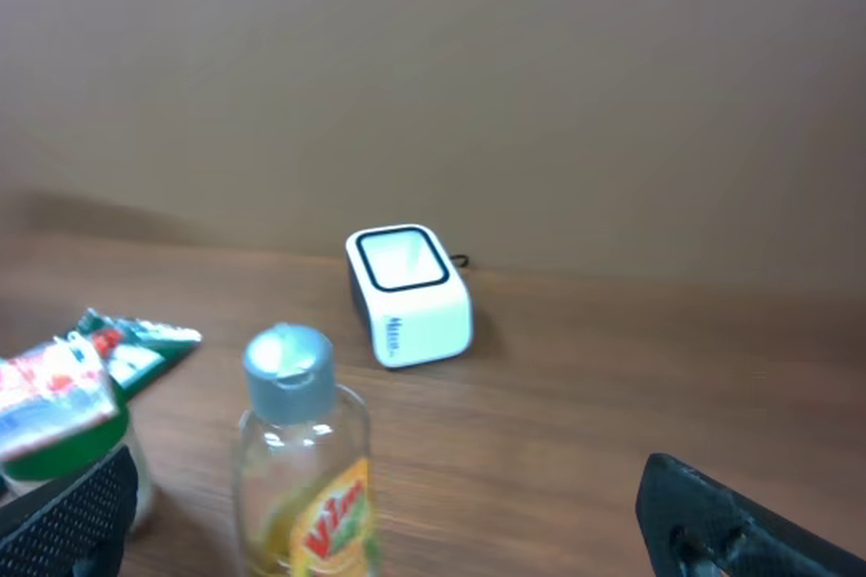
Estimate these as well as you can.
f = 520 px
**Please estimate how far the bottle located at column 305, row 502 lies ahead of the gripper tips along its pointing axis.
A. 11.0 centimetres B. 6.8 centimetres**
B

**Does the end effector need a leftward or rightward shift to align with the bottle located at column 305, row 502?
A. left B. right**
A

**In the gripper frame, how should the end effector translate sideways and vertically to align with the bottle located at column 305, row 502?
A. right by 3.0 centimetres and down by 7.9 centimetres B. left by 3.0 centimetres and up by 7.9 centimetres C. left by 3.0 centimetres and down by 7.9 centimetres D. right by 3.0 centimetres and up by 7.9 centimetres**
C

